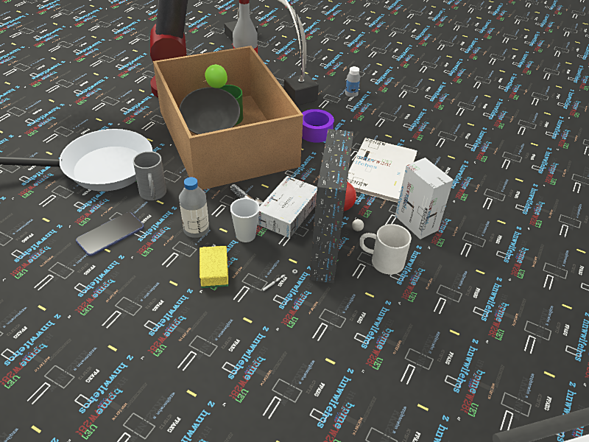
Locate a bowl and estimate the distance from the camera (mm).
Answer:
(209, 110), 1626 mm

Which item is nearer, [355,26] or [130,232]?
[130,232]

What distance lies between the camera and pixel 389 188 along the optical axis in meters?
1.491

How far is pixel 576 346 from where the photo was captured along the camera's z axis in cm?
116.9

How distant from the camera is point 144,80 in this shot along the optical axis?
1.866 m

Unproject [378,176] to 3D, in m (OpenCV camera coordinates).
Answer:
(0.227, -0.121, 1.527)

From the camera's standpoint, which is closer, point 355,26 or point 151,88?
point 151,88

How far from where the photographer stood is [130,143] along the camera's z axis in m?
1.588

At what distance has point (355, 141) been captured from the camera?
1.663m

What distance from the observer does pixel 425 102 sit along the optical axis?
1.830 m

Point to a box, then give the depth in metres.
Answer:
(422, 197), 1.310 metres

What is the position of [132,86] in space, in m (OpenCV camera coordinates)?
(-0.529, -0.439, 1.837)

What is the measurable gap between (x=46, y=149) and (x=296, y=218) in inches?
30.17

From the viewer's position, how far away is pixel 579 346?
3.837 feet

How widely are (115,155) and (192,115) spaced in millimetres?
243

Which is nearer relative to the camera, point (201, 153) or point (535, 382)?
point (535, 382)

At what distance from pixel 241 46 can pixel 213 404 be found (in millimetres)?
1105

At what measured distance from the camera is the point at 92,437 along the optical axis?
995 mm

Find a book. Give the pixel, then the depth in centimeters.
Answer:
[380,169], 155.0 centimeters

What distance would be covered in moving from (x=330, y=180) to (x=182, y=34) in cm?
86.9

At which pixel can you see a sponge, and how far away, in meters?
(213, 267), 1.242 meters
